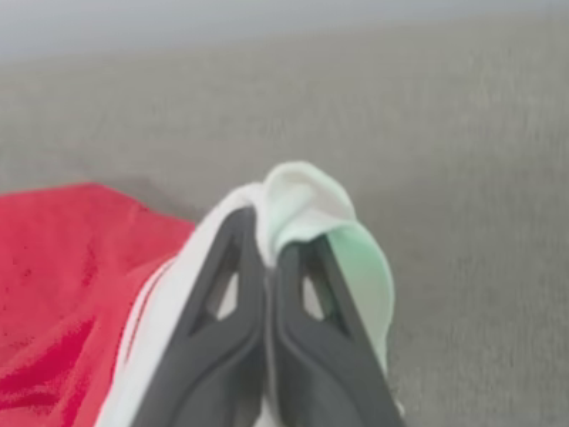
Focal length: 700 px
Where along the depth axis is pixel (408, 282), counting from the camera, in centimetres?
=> About 31.6 centimetres.
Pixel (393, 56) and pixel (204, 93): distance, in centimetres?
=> About 12.2 centimetres, straight-line.
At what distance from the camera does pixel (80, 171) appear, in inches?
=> 17.4 inches from the camera.
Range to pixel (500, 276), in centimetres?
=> The camera is 30.2 centimetres from pixel (500, 276).
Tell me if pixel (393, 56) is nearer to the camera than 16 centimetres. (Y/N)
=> N
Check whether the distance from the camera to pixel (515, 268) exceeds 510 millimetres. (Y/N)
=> N
